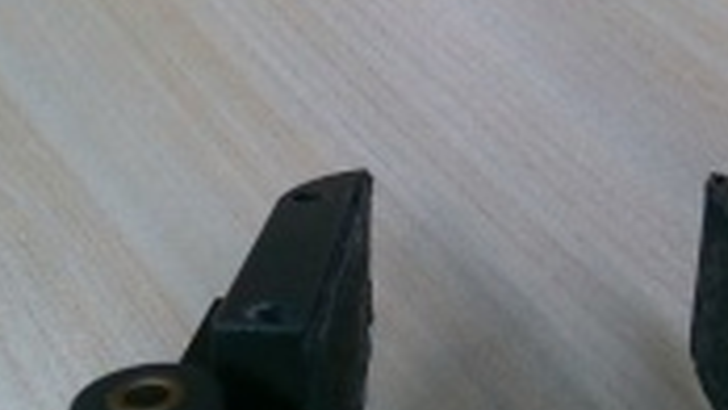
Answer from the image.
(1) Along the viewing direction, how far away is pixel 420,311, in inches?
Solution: 4.8
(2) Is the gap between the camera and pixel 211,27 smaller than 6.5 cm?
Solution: no
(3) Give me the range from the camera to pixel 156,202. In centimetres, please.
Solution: 13.5
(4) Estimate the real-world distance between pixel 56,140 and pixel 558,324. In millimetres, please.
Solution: 79
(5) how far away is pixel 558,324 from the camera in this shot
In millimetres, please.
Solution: 119
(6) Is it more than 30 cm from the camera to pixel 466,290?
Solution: no
